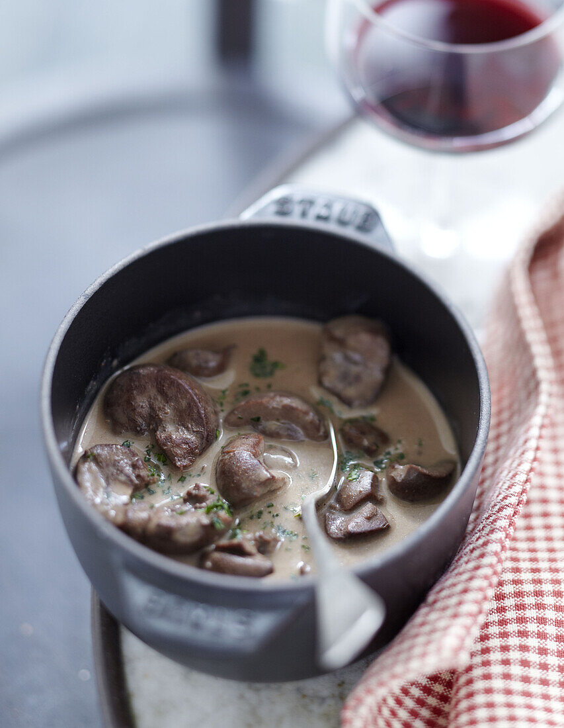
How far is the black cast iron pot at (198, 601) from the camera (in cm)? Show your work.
Edges: (263, 223), (263, 680)
Physical size ≈ 14.5 cm
Size in the image = 680 − 223 = 457 px
Focal length ≈ 1620 px
Distance from the camera = focal length × physical size ÷ size in the image = 1620 × 14.5 ÷ 457 = 51.4 cm
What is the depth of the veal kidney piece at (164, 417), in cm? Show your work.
Edges: (115, 377), (213, 442)
Physical size ≈ 3.7 cm
Size in the image = √((213 − 115)² + (442 − 377)²) = 118 px
Distance from the camera = focal length × physical size ÷ size in the image = 1620 × 3.7 ÷ 118 = 50.8 cm
